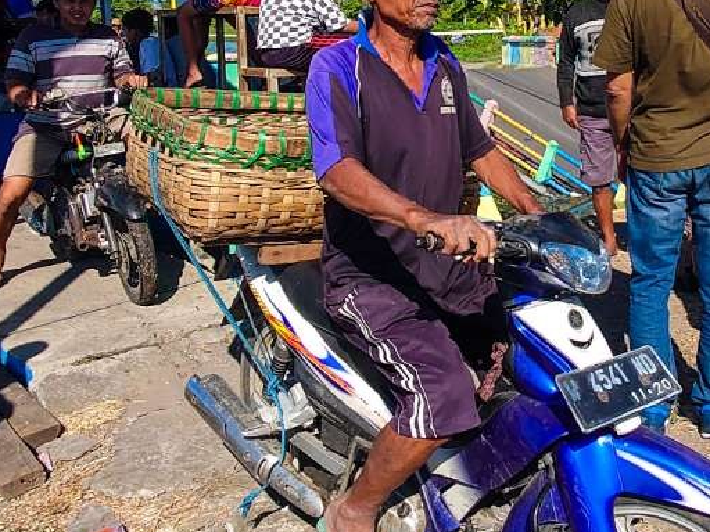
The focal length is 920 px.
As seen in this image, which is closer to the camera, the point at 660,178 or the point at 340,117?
the point at 340,117

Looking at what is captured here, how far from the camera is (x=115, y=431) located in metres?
4.04

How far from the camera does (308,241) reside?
3546mm

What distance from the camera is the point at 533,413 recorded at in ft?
7.16

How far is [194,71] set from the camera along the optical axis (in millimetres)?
6598

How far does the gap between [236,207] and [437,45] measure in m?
1.05

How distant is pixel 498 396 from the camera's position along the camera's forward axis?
2.43m

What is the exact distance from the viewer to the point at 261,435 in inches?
129

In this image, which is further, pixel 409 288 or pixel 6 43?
pixel 6 43

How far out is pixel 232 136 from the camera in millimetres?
3326

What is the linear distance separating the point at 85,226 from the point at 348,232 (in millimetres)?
3534

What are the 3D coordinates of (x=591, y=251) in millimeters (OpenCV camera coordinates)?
(551, -34, 2103)

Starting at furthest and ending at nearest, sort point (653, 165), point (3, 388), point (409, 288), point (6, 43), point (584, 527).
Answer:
point (6, 43) > point (3, 388) > point (653, 165) > point (409, 288) > point (584, 527)

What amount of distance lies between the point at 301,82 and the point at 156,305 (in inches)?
60.6

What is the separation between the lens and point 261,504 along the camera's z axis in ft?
11.1

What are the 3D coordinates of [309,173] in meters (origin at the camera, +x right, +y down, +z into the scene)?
(-0.16, -0.34, 3.39)

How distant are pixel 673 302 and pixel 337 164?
3.39 m

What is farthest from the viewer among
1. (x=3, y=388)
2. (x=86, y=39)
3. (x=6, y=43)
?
(x=6, y=43)

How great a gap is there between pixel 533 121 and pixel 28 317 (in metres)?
7.31

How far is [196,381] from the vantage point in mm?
3744

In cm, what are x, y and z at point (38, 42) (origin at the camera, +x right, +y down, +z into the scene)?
(-184, -132, 552)

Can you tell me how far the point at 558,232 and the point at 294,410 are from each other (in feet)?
4.53

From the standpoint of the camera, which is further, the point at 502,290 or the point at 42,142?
the point at 42,142
